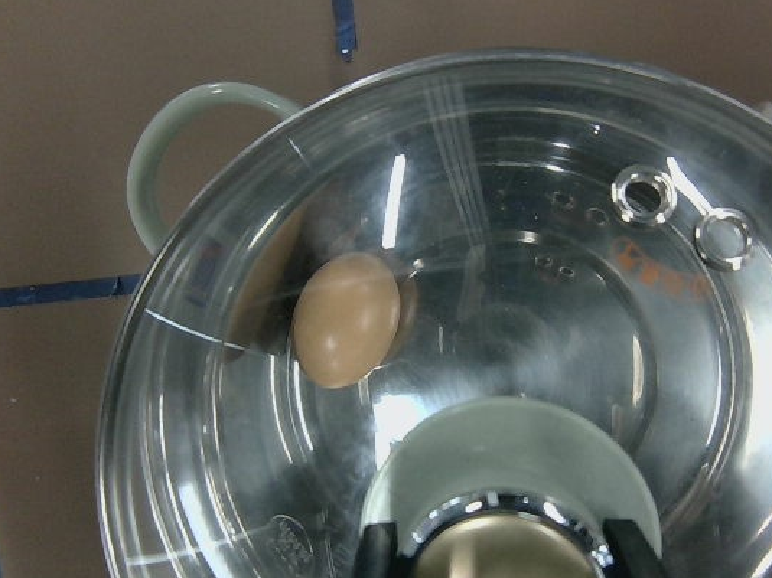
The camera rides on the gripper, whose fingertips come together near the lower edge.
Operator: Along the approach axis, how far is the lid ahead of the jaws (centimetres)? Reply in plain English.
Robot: The approach depth from the fingertips to the lid is about 13.1 cm.
